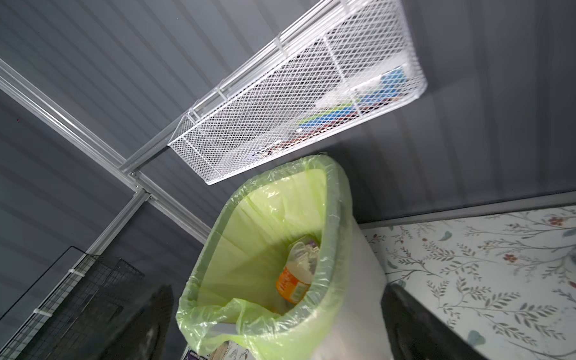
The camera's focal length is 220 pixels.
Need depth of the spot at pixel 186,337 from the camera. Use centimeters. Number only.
26.9
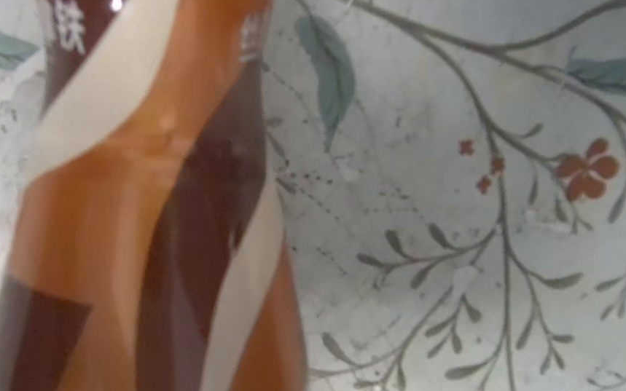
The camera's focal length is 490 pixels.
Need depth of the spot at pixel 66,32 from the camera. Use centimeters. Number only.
6.3
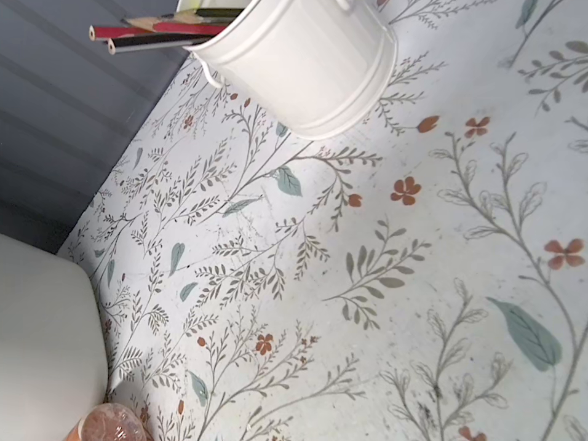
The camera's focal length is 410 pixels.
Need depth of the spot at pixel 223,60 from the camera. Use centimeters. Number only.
24.2
